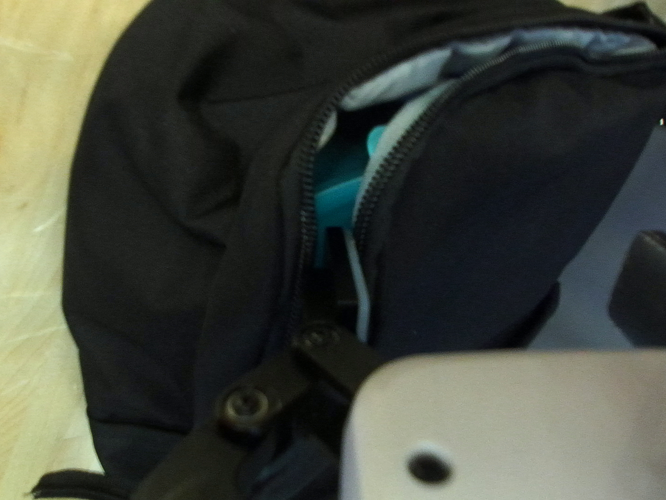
Q: If I'm looking through this camera, how far away is the surface at [345, 218]?
A) 15.5 cm B) 23.8 cm
A: A
Q: How far are the surface at [501, 475] and the surface at [589, 298] from each other?
A) 80.9 cm B) 178.5 cm C) 120.2 cm
A: A
Q: the depth at the surface at [640, 437]?
A) 25.1 cm B) 7.0 cm C) 10.7 cm D) 16.4 cm
A: B
Q: depth check: the surface at [599, 391] vs the surface at [589, 298], which is farther
A) the surface at [599, 391] B) the surface at [589, 298]
A: B
Q: does the camera sit more than 12 cm from the surface at [623, 423]
A) No B) Yes
A: A
